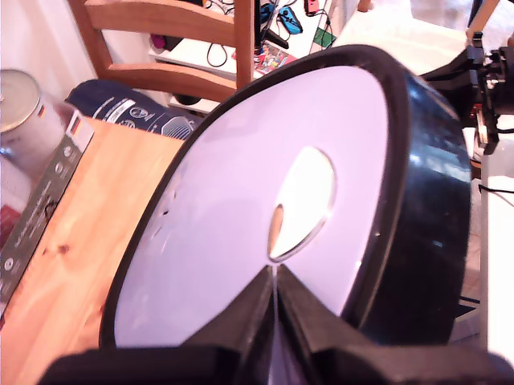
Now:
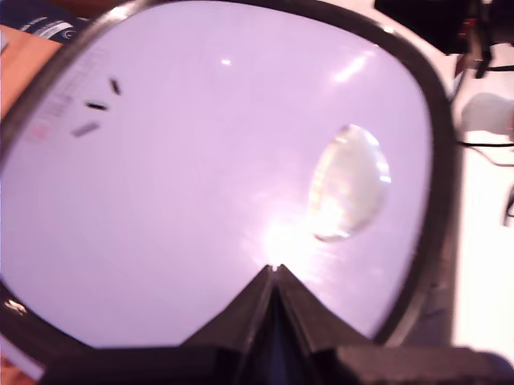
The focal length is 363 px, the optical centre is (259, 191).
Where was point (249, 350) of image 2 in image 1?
on the gripper
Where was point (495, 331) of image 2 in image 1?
out of view
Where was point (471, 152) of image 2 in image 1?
[493, 196]
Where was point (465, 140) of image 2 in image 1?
[486, 184]
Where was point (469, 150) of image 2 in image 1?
[490, 194]
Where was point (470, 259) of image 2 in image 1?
[498, 296]
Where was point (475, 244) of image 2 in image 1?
[503, 281]
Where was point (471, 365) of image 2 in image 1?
on the gripper
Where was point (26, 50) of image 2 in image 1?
[110, 137]
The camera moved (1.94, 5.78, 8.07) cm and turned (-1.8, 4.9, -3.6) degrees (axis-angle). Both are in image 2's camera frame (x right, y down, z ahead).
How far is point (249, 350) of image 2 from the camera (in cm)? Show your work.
Match in image 1: it moves with the camera, so can't triangulate
Depth by eye ~ 8.1 cm
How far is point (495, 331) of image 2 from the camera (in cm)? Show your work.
Match in image 1: out of view, so can't triangulate
Depth by eye ~ 36.0 cm
